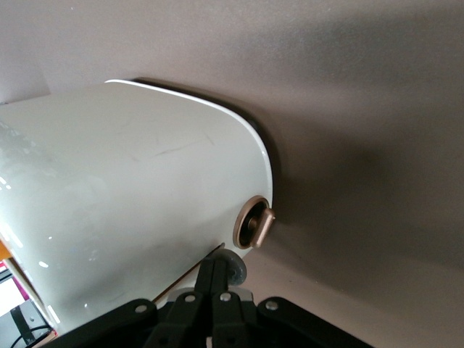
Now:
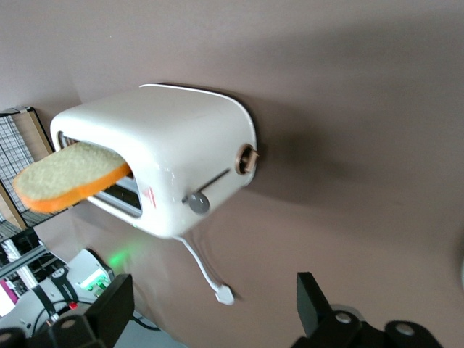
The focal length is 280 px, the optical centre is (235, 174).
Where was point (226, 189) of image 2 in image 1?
hidden
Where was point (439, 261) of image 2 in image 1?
out of view
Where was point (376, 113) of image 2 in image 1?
out of view
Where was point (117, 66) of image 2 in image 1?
[84, 52]
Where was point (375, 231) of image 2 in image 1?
out of view
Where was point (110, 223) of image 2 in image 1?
hidden
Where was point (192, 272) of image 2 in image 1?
hidden
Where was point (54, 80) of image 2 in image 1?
[25, 72]
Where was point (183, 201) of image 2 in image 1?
hidden
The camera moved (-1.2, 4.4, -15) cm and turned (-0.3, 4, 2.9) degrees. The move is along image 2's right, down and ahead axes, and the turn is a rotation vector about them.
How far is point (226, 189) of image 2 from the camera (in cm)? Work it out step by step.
In image 1: hidden, so can't triangulate
Depth by eye ≈ 32.7 cm
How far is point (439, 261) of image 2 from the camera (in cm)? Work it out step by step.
In image 1: out of view, so can't triangulate
Depth by eye ≈ 30.3 cm
